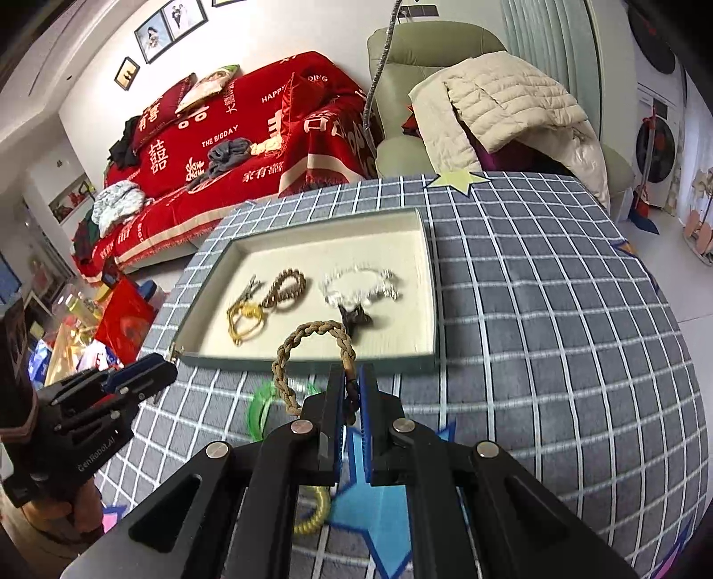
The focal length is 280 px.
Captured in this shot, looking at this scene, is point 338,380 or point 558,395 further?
point 558,395

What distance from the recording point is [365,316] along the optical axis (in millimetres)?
269

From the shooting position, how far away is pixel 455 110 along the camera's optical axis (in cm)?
54.0

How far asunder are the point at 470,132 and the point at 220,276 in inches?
25.39

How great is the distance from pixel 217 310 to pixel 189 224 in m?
1.159

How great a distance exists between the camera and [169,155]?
1.474 m

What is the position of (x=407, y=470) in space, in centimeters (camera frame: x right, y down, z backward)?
(1.5, 4.4, -6.1)

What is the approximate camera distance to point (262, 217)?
1.629 ft

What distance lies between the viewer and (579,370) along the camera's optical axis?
0.174 meters

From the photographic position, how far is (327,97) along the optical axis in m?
1.104

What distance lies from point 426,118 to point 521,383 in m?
0.758

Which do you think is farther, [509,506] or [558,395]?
[558,395]

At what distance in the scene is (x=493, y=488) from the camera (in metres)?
0.046

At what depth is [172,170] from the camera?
1.529 metres

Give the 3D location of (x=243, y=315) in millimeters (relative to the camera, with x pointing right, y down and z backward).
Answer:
(-128, 13, -317)

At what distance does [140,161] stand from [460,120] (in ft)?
7.618

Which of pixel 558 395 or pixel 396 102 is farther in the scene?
pixel 396 102
